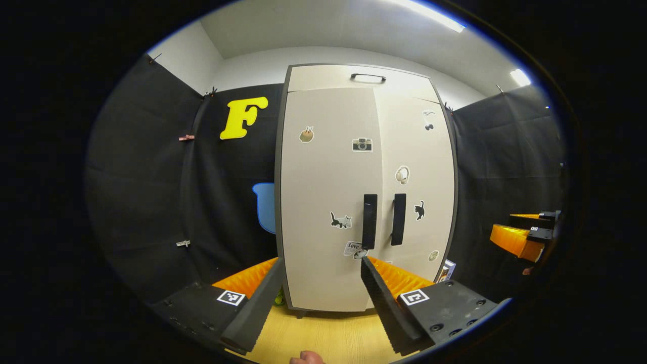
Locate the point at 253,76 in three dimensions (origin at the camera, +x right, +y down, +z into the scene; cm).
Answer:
(-53.3, -93.4, 89.7)

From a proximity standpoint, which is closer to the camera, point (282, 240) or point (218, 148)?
point (282, 240)

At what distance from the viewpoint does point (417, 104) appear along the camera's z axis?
1.271 feet

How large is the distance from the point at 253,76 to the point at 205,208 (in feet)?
3.71

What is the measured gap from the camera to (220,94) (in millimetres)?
852

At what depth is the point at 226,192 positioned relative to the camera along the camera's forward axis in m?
0.82

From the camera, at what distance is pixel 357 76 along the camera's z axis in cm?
42.5

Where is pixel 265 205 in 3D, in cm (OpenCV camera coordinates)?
(-31.8, 13.4, 84.3)

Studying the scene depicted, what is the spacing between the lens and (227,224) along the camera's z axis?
31.18 inches

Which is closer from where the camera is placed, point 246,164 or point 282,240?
point 282,240

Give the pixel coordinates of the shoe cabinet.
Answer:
(328, 202)

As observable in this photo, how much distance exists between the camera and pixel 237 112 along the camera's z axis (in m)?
0.85

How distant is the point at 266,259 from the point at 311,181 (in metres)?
0.76

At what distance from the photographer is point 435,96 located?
38.3 cm

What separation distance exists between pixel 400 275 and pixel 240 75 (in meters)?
1.52

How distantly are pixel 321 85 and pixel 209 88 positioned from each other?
1.16m

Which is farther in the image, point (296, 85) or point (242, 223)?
point (242, 223)

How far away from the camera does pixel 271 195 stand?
0.85m
